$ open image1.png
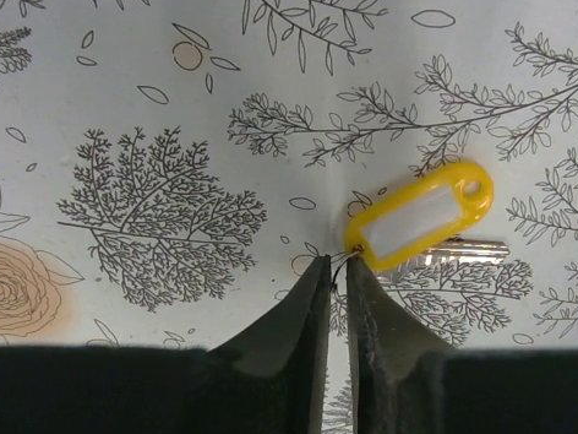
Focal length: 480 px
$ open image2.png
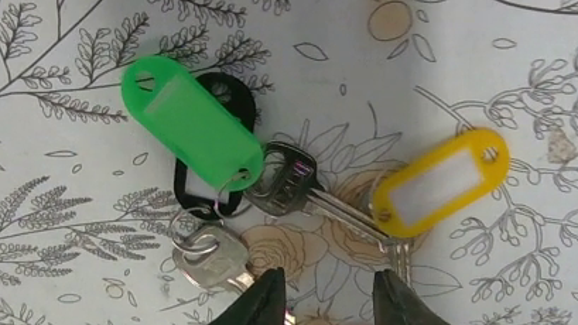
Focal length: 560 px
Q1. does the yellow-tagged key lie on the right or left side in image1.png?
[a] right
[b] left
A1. [a] right

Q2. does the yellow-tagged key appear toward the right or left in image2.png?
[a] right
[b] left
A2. [a] right

